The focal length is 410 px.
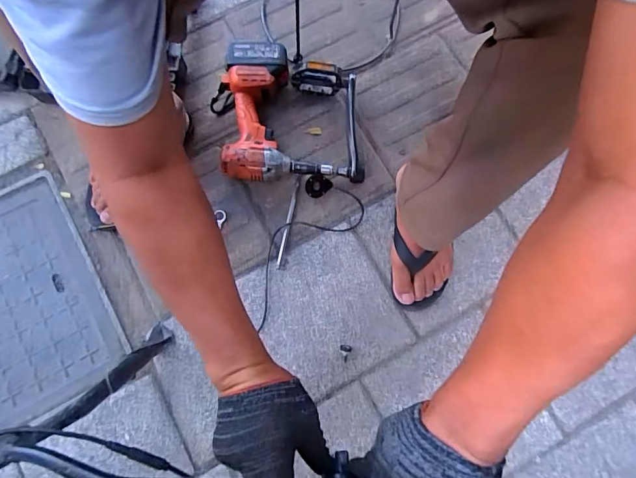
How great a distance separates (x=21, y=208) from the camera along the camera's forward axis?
2.533 feet

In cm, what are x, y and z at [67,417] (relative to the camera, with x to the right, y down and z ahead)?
(-31.1, 22.2, 51.0)

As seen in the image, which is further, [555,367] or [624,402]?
[624,402]

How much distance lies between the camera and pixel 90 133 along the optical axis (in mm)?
345

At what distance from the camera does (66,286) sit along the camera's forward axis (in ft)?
2.447

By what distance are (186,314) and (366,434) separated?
42.6cm

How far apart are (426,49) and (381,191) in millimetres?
320

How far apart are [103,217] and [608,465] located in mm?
949

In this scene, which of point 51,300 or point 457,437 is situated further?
point 51,300

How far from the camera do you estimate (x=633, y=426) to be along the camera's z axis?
0.676 m

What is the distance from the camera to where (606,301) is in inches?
8.71

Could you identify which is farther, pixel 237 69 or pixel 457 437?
pixel 237 69

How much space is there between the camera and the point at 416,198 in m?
0.629

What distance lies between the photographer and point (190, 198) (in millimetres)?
391

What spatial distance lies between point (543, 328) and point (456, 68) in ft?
2.290

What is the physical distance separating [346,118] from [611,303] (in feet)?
2.087

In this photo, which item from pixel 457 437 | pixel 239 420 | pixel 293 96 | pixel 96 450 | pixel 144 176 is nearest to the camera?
pixel 457 437

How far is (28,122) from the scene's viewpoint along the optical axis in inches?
31.39

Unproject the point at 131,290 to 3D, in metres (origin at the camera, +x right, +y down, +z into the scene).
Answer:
(-0.337, 0.093, 0.740)

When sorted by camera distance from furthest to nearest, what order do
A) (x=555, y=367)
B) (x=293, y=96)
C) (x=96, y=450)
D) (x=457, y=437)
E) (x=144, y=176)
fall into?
(x=293, y=96) > (x=96, y=450) > (x=144, y=176) > (x=457, y=437) > (x=555, y=367)

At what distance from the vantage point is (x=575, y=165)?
241 mm

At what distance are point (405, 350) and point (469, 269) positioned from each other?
183mm

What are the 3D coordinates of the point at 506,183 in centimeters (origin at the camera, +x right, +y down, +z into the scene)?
(23.8, -6.9, 51.8)
